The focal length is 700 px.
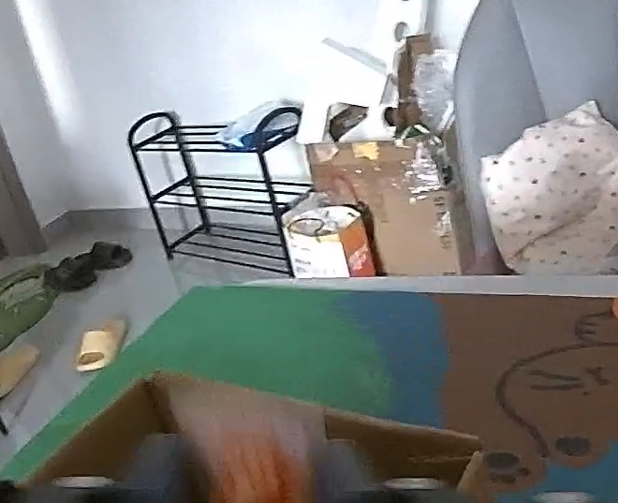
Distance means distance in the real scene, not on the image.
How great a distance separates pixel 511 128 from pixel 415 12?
956 mm

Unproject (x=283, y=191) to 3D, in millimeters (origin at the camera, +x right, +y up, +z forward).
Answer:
(-76, 180, 2095)

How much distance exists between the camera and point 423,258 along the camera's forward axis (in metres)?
1.863

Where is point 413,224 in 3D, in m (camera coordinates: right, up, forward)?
(0.276, 0.073, 1.839)

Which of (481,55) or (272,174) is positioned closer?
(481,55)

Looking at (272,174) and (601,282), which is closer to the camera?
(601,282)

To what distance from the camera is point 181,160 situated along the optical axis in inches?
98.02

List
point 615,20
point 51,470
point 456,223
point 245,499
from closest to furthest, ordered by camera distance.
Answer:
point 245,499
point 51,470
point 615,20
point 456,223

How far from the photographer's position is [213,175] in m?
2.491

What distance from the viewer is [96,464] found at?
0.266m

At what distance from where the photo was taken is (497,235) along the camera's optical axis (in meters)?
0.894

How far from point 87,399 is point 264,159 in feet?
4.965

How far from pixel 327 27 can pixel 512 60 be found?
1.162 meters

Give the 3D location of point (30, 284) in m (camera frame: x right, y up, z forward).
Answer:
(-1.069, -0.121, 2.547)

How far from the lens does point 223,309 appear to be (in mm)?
552

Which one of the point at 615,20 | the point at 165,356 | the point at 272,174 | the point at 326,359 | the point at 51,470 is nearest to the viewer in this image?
the point at 51,470

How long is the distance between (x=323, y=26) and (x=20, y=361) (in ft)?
4.537

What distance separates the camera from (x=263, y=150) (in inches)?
76.45

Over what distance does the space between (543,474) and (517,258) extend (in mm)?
592

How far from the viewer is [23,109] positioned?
2.680 meters

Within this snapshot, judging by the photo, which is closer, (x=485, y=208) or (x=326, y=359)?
(x=326, y=359)

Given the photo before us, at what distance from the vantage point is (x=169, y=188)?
8.101 feet

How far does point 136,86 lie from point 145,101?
2.59 inches
